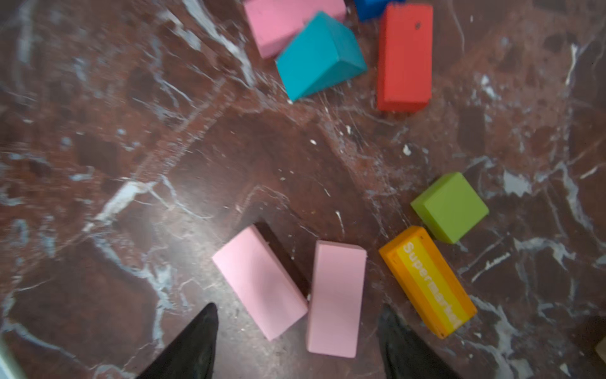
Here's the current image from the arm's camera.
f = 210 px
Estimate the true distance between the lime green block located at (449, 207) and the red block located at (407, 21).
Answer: Looks like 11.4 cm.
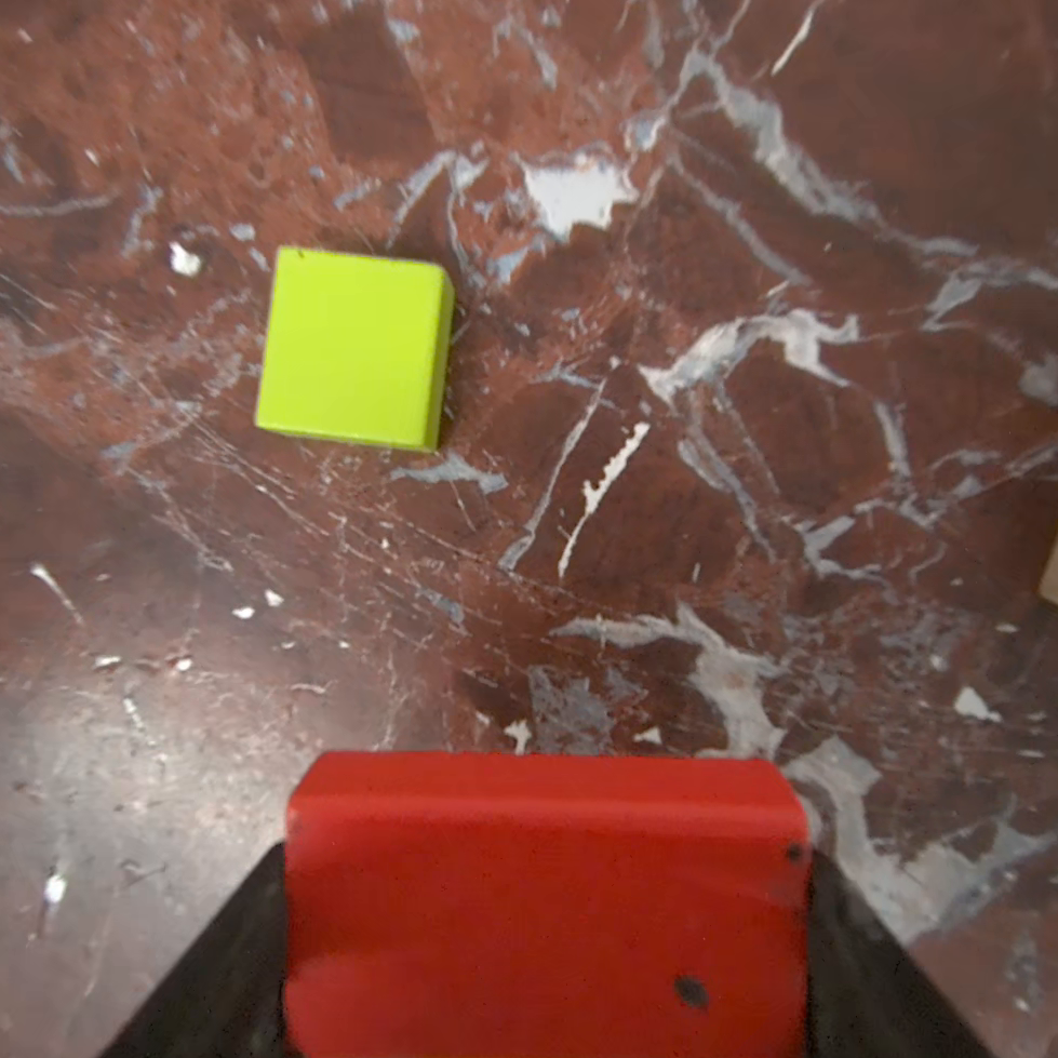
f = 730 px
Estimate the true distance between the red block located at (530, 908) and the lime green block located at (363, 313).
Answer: Looks like 9.0 cm.
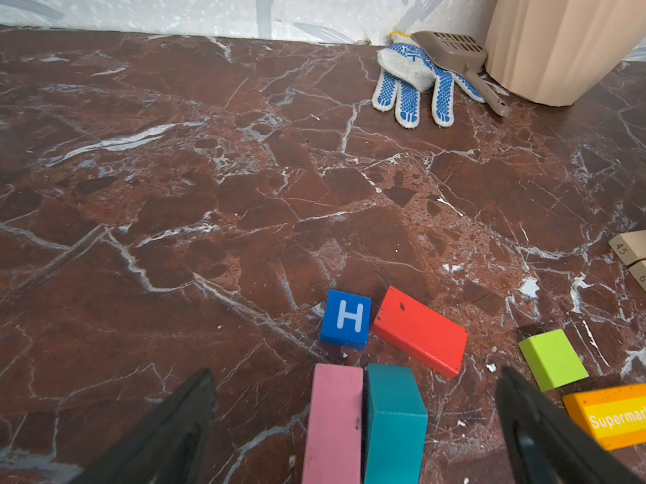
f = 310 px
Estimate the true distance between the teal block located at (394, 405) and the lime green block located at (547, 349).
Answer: Looks like 11.9 cm.
